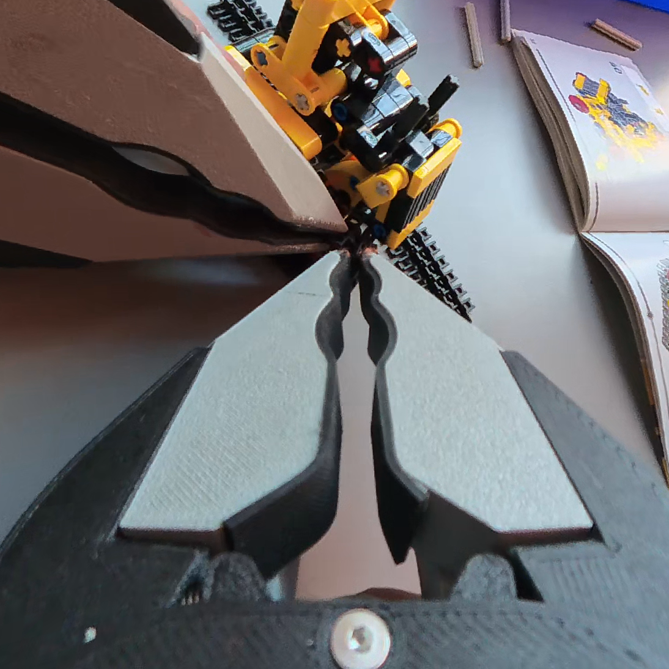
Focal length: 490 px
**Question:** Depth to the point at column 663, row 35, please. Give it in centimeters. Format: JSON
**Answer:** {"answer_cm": 31.8}

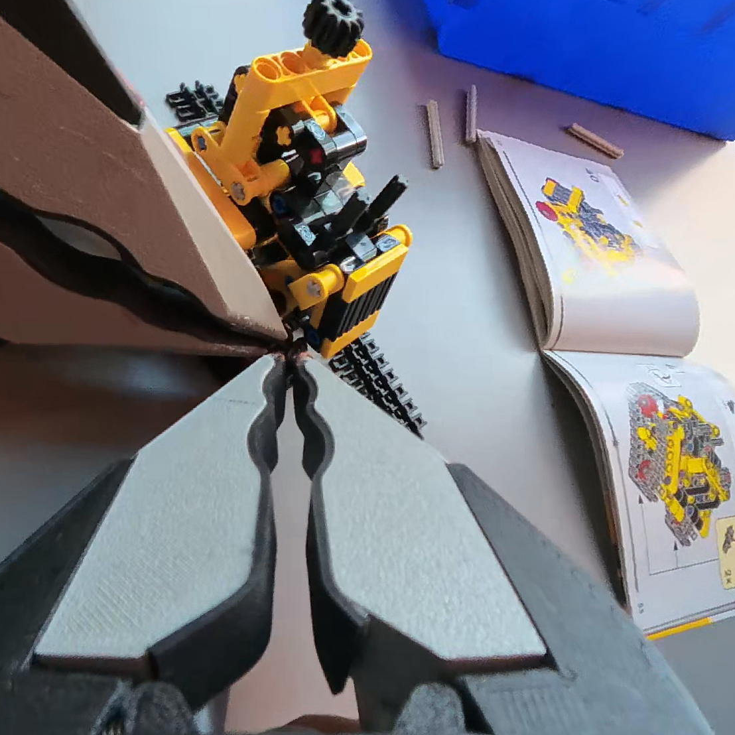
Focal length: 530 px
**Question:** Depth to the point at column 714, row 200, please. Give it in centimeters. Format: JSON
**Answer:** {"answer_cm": 39.7}

